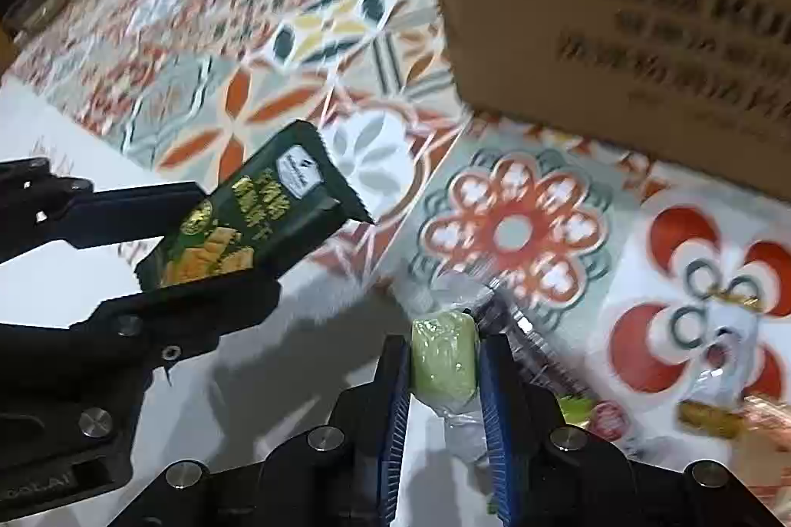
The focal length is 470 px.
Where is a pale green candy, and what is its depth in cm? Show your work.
Position in the image: (443, 338)
Edge pixels: (444, 311), (444, 413)
Size in the image = 413 − 311 = 102 px
True size ≈ 2.7 cm
Depth = focal length × true size / size in the image = 470 × 2.7 / 102 = 12.4 cm
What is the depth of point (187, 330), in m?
0.099
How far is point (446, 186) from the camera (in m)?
0.214
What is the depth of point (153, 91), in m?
0.314
